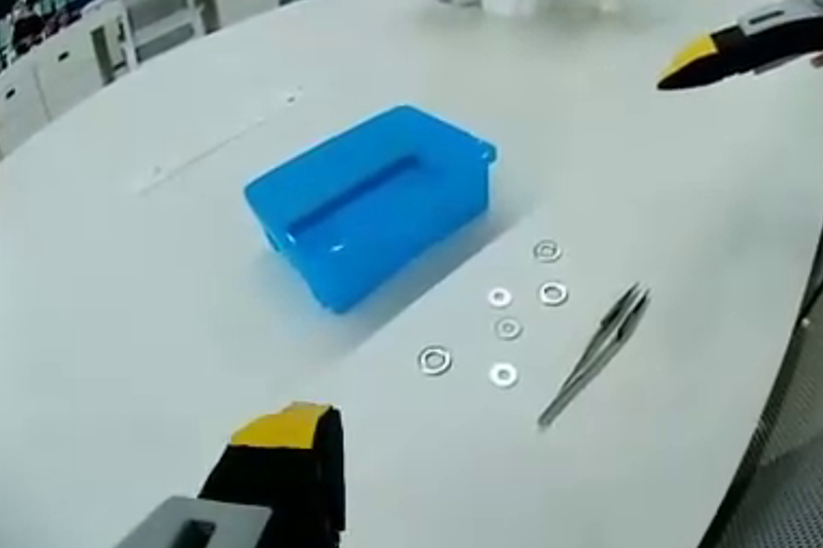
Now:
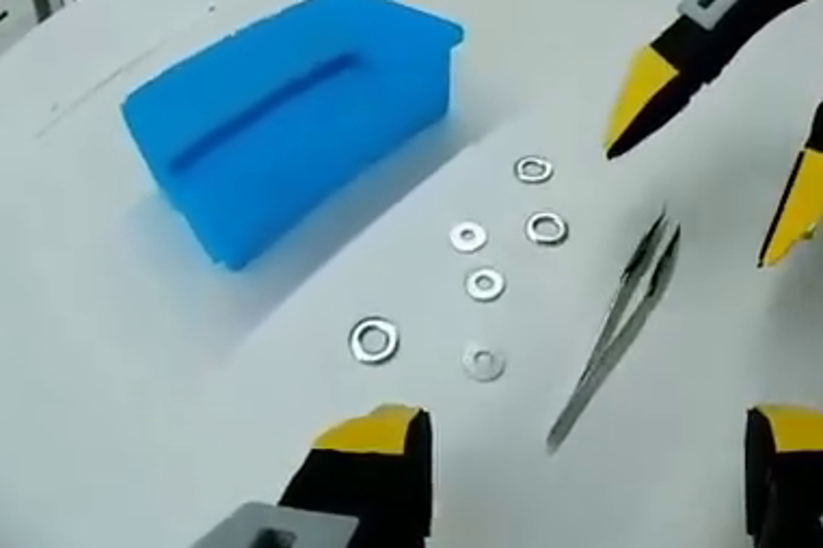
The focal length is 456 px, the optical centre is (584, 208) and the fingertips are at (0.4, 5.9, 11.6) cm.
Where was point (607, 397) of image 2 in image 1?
[583, 402]
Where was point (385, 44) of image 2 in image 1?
[440, 154]
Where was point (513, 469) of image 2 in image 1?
[516, 441]
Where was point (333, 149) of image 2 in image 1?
[408, 237]
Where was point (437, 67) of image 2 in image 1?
[479, 178]
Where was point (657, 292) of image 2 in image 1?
[625, 336]
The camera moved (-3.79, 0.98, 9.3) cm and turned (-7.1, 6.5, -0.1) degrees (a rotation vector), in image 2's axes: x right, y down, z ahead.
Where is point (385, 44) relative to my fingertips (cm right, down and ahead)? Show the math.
Same point in image 1: (440, 154)
Lens distortion: too large to triangulate
Depth ≈ 24.9 cm
Right of the camera ≈ -12.2 cm
Down from the camera ≈ -10.1 cm
Offset = (right, down, depth) - fingertips = (-12.2, -10.1, 24.9) - (0.4, 5.9, 11.6) = (-12.6, -16.0, 13.3) cm
Would closing now pinch that exact spot? no
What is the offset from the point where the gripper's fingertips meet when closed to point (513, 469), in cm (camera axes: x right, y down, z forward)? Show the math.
Same point in image 1: (516, 441)
Lens distortion: large, but it has little effect on this depth
Corrected for the turn = (516, 441) rotated by (7.1, -6.5, 0.1) degrees = (467, 378)
Shift in y = 378 - 469 = -91 px
Pixels from centre = 378 - 208 = 170 px
Depth = (focal length · move down - pixels from centre · move ahead) / shift = (456 · 0.98 - 170 · 9.3) / (-91) = (446.88 - 1581) / (-91) = -1134.12 / (-91) = 12.5 cm
Right of the camera ≈ -2.2 cm
Down from the camera ≈ 8.2 cm
Offset = (right, down, depth) - fingertips = (-2.2, 8.2, 12.5) - (0.4, 5.9, 11.6) = (-2.6, 2.3, 0.9) cm
Would closing now pinch that exact spot? no
